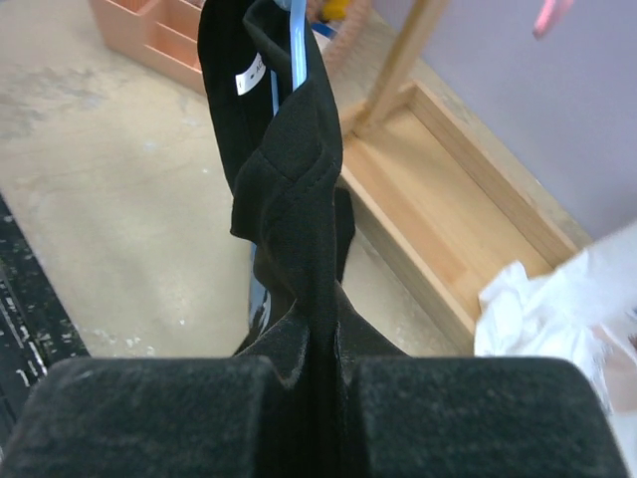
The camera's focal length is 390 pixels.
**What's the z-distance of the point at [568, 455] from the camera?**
It's 1.1 inches away.

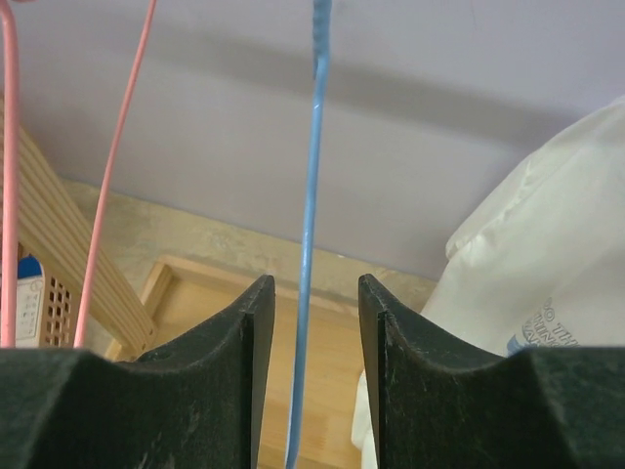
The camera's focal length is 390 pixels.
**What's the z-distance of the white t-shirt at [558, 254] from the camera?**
It's 13.5 inches away.

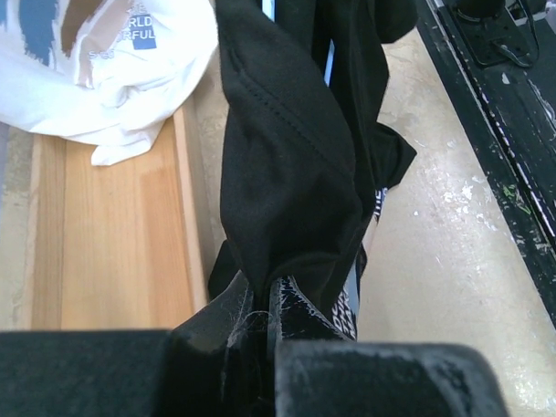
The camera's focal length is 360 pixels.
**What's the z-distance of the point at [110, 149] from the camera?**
It's 21.4 inches away.

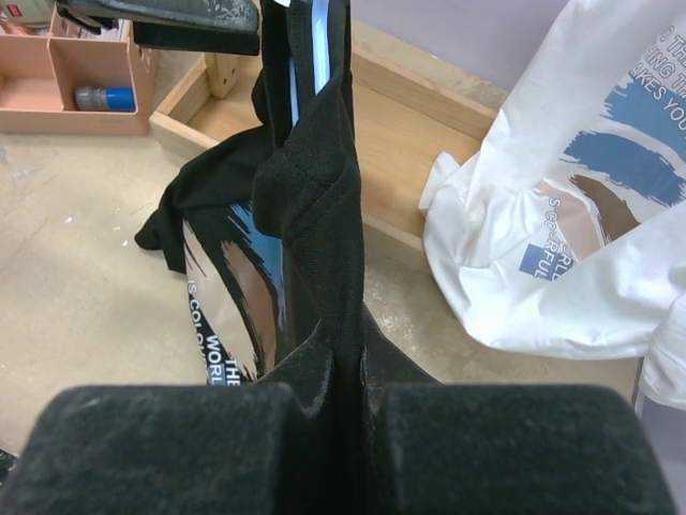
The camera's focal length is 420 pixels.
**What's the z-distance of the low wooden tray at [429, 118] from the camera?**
It's 23.4 inches away.

